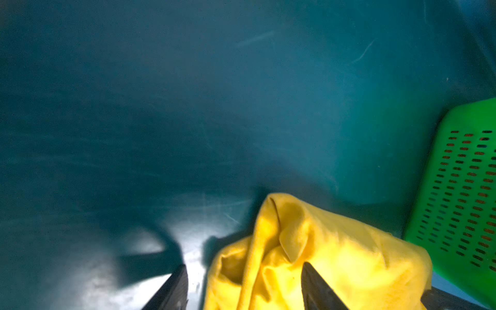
Suppose the image were accidentally flipped left-to-right. On which side of centre would the yellow cloth near [376, 269] then be, right or left? -> Left.
When adding a border on one side to centre the green basket near [436, 231], which side is left without a border, left or right? -> Left.
